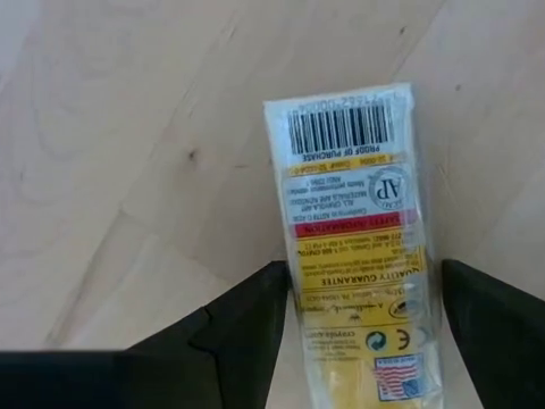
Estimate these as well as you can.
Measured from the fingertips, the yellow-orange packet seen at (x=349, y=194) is 0.03 m away.
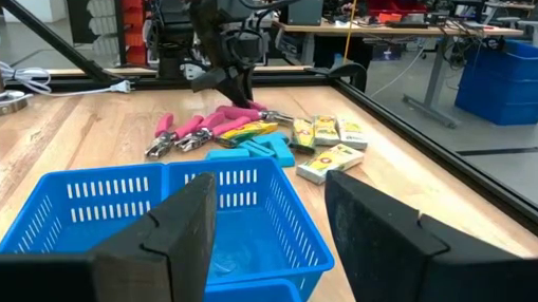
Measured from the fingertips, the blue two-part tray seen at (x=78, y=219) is 0.30 m away.
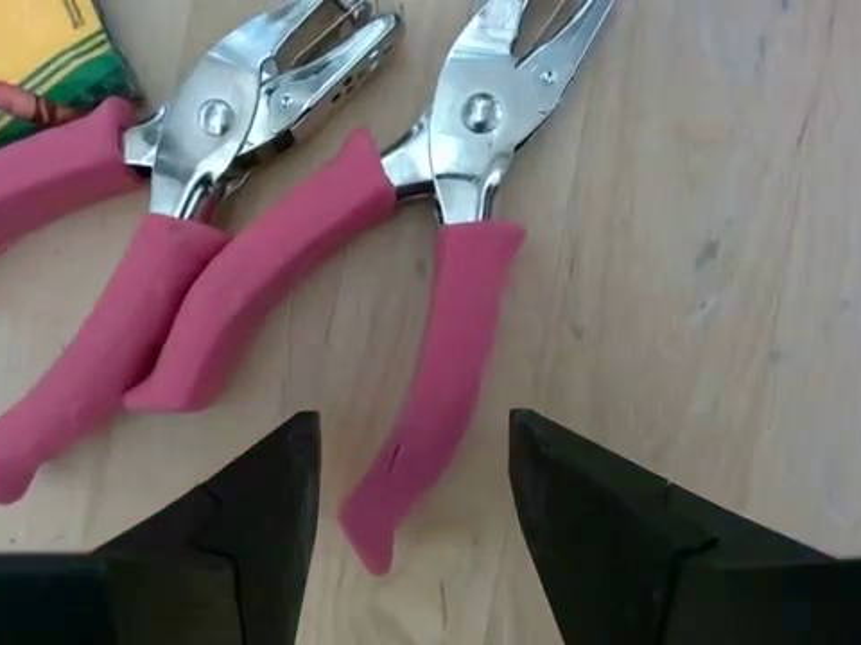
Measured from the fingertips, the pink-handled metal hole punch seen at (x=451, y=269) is 0.03 m away.
